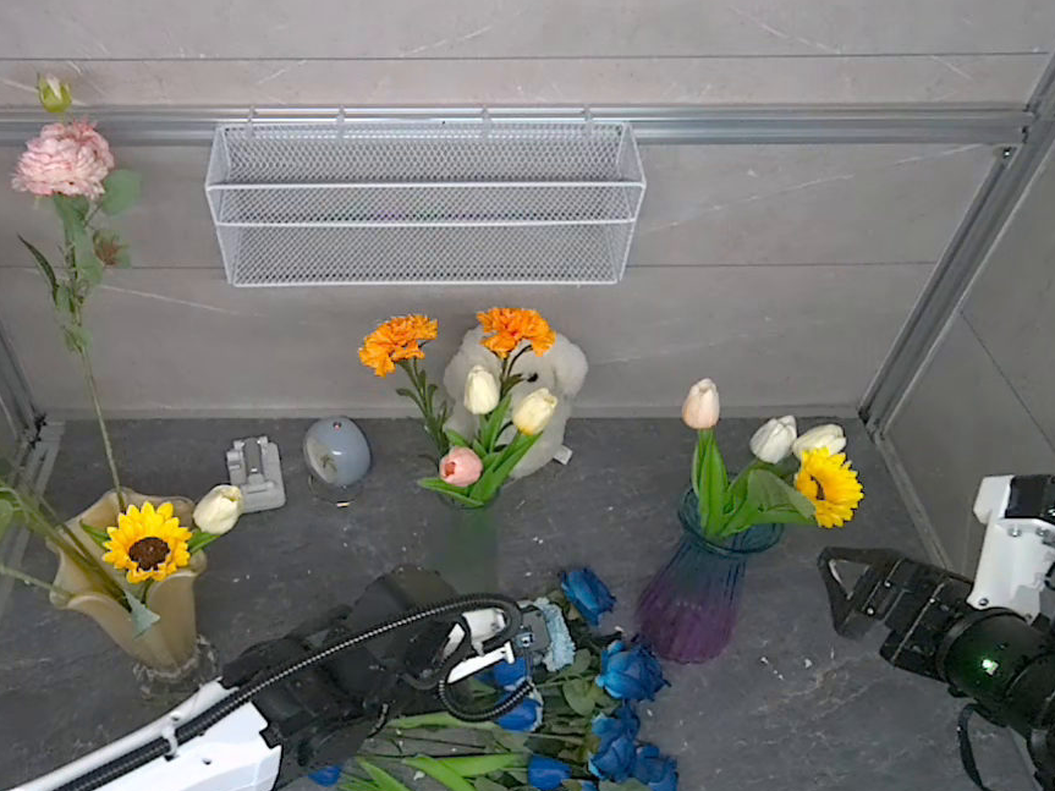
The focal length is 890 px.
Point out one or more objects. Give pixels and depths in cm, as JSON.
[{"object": "pink rose", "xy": [62, 159], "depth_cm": 74.8}]
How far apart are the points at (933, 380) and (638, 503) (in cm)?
43.4
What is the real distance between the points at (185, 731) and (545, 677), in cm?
48.3
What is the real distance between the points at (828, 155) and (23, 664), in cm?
105.6
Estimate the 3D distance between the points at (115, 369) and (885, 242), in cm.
98.3
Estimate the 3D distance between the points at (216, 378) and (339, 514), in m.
0.269
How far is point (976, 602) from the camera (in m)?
0.568
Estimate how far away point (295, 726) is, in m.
0.531
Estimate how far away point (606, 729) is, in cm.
84.1
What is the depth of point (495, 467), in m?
0.864
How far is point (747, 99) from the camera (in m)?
0.929
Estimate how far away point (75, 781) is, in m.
0.469
